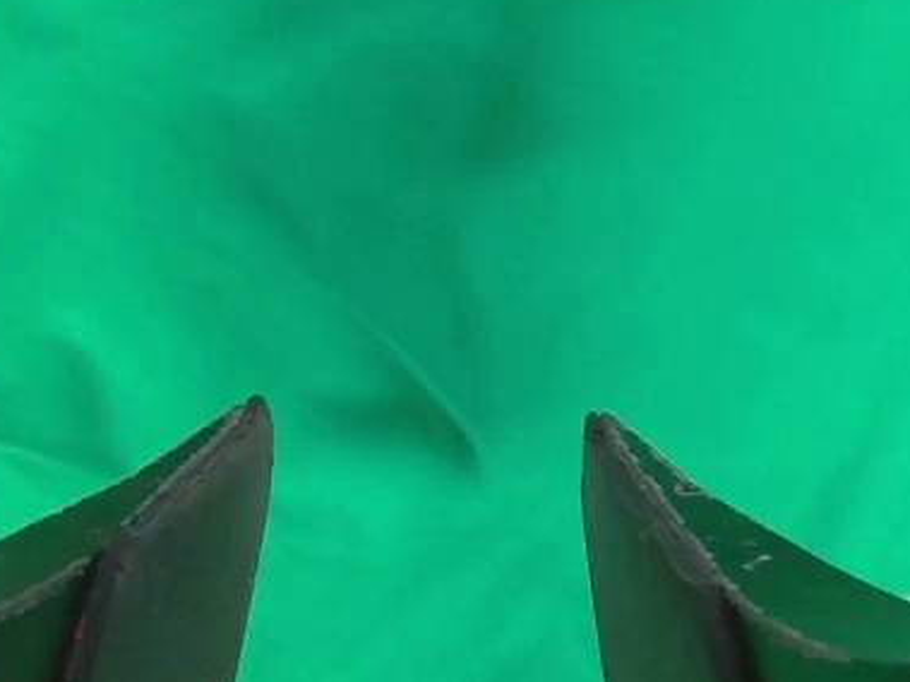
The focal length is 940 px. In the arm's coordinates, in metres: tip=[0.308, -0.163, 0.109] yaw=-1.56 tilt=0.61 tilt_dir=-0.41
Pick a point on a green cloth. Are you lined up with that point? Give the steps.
Green cloth: at (757, 97)
Spot straight below the gripper: (337, 267)
Offset right in the picture ≈ 0.112 m
Offset up in the picture ≈ 0.040 m
Picture right, in the arm's axes = (cos(yaw), sin(yaw)) = (cos(-1.56), sin(-1.56)) = (0.011, -1.000)
Picture up, in the arm's axes = (-sin(yaw), cos(yaw)) = (1.000, 0.011)
Move = offset right · picture right + offset up · picture up = 0.112 · (0.011, -1.000) + 0.040 · (1.000, 0.011) = (0.041, -0.112) m
Goal = tip + move = (0.308, -0.163) + (0.041, -0.112) = (0.349, -0.275) m
Length of the move = √(0.041² + (-0.112)²) = 0.119 m
Lined up (within 0.02 m)? 0.119 ≥ 0.02, so no
